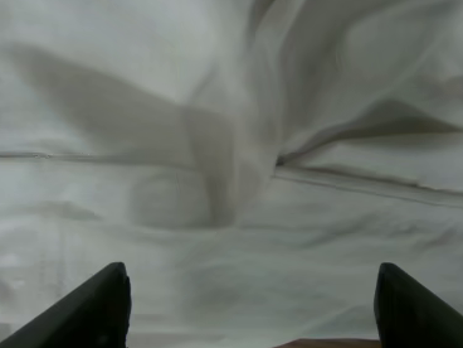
pointing at the white fabric at (88, 93): required horizontal and vertical move
A. left by 5.3 cm / down by 2.7 cm
B. right by 5.3 cm / up by 2.7 cm
C. left by 5.3 cm / up by 2.7 cm
D. right by 5.3 cm / down by 2.7 cm
C. left by 5.3 cm / up by 2.7 cm
how much further does the gripper need to advance to be level with the white fabric at (88, 93)
A. 5.4 cm
B. 2.5 cm
C. 1.1 cm
D. 11.7 cm
A. 5.4 cm
